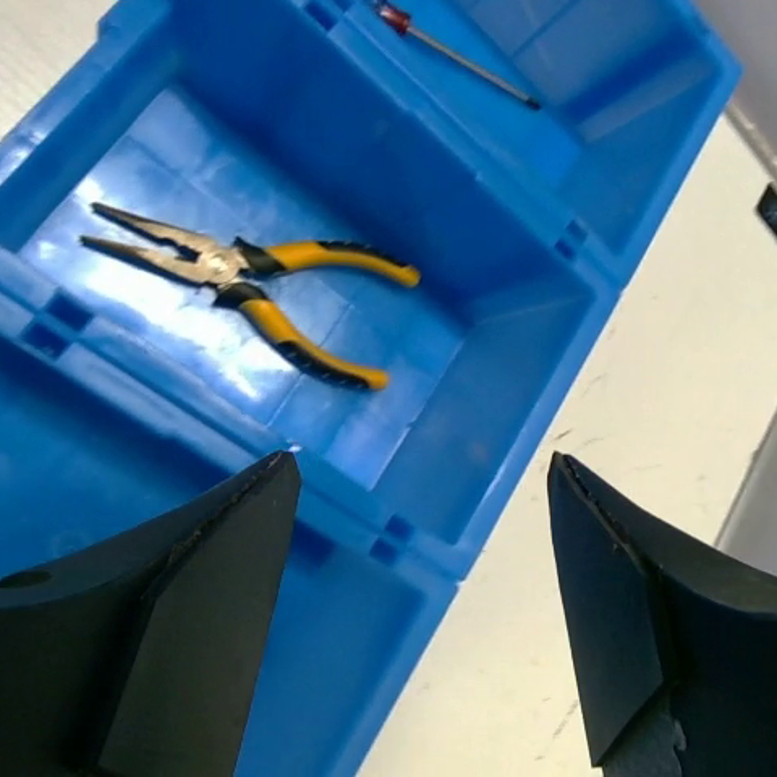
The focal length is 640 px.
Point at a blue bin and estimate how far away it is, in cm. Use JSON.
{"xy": [97, 395], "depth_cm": 19.9}
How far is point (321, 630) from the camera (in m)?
0.30
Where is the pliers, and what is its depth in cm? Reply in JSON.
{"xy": [206, 263], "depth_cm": 30.3}
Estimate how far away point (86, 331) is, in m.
0.20
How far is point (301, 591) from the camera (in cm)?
33.5
